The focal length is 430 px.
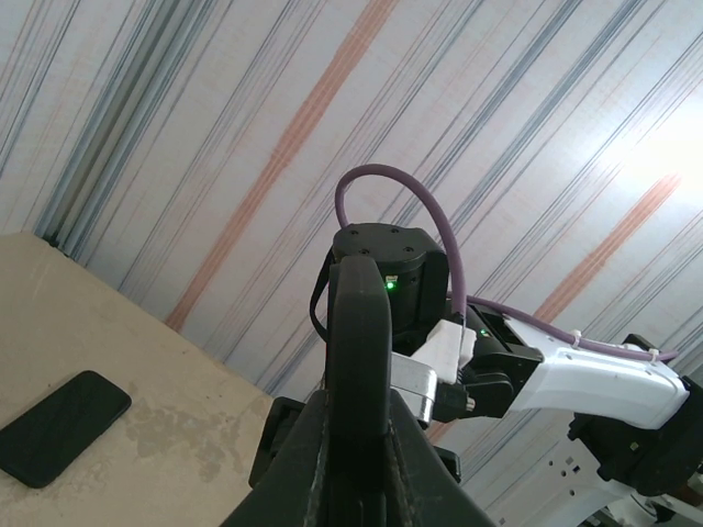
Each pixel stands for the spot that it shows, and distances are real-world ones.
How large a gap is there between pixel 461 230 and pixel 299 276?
292 mm

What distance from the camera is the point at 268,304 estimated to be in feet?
2.56

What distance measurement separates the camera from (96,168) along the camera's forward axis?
72.2cm

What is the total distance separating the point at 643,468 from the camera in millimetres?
391

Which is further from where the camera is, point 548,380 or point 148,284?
point 148,284

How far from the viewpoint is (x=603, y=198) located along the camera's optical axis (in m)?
0.69

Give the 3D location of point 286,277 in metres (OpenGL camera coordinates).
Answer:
(-0.109, -0.029, -0.765)

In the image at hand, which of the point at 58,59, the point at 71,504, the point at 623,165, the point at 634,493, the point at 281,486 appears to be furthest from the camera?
the point at 623,165

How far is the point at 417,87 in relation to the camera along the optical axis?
2.197ft

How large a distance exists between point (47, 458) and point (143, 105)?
0.53m

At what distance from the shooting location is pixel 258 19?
66.1 cm

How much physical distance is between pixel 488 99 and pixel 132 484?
709 millimetres

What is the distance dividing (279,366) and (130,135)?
1.587ft

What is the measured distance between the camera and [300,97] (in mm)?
687

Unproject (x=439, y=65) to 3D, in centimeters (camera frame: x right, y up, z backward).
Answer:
(14.4, 30.2, -65.9)

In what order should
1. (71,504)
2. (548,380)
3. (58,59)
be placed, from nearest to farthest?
(548,380) → (71,504) → (58,59)

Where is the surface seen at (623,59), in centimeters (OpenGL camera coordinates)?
(41.5, 30.2, -63.6)

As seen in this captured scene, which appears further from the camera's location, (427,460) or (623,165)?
(623,165)

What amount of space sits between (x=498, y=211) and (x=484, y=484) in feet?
1.77

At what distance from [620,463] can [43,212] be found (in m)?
0.88

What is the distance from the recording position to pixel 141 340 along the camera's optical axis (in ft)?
2.18

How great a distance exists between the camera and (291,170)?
718mm

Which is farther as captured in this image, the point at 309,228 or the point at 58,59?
the point at 309,228
